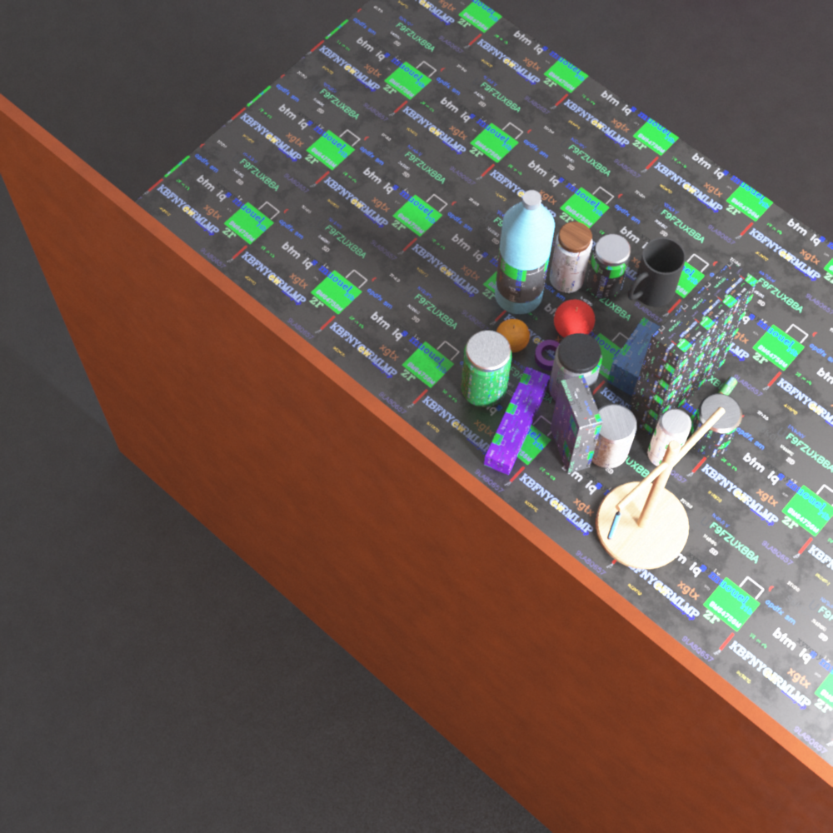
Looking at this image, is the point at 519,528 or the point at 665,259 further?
the point at 665,259

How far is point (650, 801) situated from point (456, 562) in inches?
21.54

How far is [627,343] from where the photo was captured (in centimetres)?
255.0

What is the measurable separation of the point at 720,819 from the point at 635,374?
2.528 feet

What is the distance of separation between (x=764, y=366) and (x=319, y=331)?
0.805 metres

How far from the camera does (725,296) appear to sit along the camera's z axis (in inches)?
91.97

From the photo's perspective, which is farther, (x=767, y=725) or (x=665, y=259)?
(x=665, y=259)

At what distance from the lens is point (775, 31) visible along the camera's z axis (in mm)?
3973

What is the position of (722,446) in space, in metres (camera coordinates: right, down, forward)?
(0.526, 0.051, 2.497)

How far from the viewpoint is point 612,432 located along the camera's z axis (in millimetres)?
2436

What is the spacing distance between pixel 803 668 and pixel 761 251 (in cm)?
79.7

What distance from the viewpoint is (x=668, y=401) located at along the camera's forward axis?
2.464 m

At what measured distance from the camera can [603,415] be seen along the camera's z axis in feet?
8.036

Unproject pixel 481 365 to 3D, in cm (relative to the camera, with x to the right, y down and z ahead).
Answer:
(11.0, -8.6, 244.7)

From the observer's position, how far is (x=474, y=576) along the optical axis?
7.033 ft

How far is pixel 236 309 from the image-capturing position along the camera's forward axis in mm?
2035
